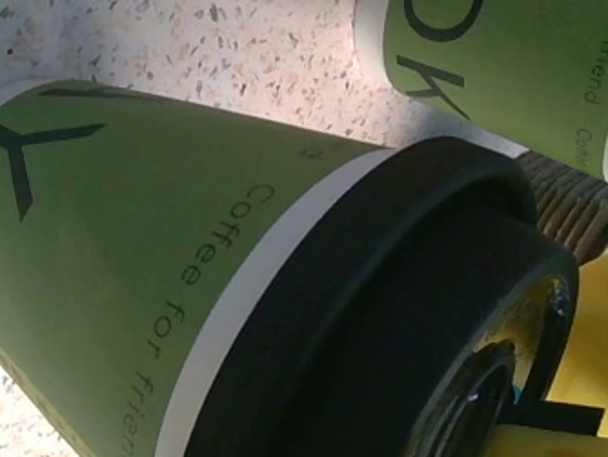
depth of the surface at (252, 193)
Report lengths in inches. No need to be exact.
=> 4 in.
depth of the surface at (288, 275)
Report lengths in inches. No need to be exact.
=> 3 in.
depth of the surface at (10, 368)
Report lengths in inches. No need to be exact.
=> 5 in.
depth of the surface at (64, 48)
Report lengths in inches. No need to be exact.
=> 7 in.
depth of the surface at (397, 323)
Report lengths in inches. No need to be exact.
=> 3 in.
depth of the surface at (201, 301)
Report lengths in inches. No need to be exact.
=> 4 in.
